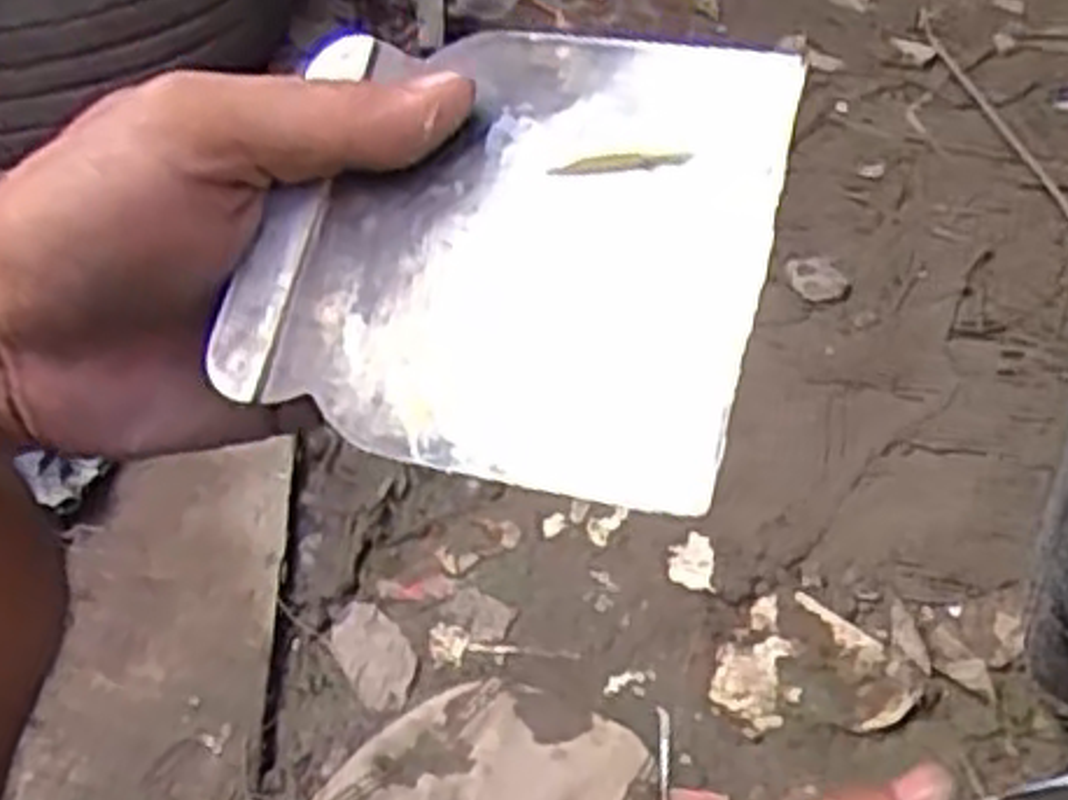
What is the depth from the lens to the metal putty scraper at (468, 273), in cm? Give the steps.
Edges: (268, 198), (762, 296)
Physical span across the line of sight ≈ 11.5 cm
Apparent span = √((762 − 268)² + (296 − 198)²) = 504 px
Focal length ≈ 1320 px
Distance from the camera = focal length × physical span / apparent span = 1320 × 11.5 / 504 = 30.1 cm
